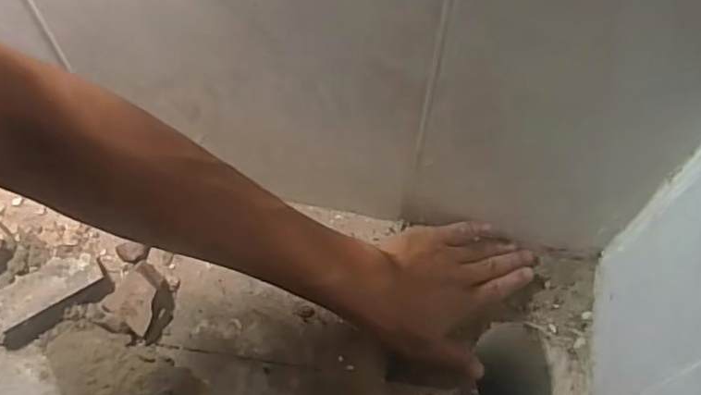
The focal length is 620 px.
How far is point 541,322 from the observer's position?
0.526 meters

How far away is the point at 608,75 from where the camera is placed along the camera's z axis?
1.190 ft

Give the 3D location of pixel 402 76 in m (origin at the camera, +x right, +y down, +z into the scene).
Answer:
(0.030, -0.071, 0.391)

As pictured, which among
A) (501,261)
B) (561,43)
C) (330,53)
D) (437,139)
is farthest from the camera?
(501,261)

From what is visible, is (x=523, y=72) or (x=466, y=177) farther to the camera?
(x=466, y=177)

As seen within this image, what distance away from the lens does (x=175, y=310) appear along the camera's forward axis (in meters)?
0.495

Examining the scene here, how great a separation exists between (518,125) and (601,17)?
0.092 m

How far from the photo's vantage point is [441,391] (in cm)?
47.2

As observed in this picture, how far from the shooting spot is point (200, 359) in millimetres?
475

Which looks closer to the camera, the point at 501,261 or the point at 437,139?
the point at 437,139

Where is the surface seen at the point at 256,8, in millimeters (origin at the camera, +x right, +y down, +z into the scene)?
(-54, -105, 368)

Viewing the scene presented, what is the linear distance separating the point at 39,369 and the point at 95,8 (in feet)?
0.905

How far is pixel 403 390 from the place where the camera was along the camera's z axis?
1.537ft

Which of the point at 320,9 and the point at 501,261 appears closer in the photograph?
the point at 320,9

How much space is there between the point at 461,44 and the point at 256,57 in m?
0.128

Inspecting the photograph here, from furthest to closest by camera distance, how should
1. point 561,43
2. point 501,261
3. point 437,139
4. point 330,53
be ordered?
point 501,261 → point 437,139 → point 330,53 → point 561,43

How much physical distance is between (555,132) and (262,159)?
0.723 feet

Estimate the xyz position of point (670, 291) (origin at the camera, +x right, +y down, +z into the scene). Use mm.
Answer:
(203, 62, 403)

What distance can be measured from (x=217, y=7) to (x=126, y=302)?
0.780 feet

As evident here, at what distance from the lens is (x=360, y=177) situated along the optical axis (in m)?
0.501

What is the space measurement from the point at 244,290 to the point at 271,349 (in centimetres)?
5.6

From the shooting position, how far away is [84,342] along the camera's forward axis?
459 mm

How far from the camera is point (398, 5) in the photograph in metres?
0.347
